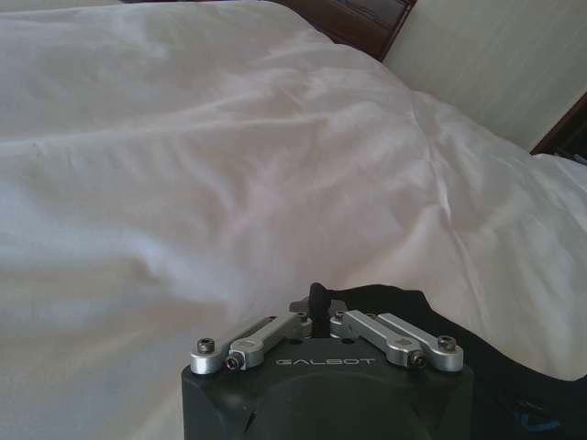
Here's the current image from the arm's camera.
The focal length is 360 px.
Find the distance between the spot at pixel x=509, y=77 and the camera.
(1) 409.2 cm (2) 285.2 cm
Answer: 2
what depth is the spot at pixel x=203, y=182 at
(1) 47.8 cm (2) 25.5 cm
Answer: 2
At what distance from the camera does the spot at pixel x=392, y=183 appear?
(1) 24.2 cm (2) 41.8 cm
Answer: 2
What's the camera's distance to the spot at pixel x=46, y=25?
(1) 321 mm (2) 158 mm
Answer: 1
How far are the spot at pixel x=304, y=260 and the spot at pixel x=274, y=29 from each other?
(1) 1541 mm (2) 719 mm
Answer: 2
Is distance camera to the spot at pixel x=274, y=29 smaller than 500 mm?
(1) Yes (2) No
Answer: 2
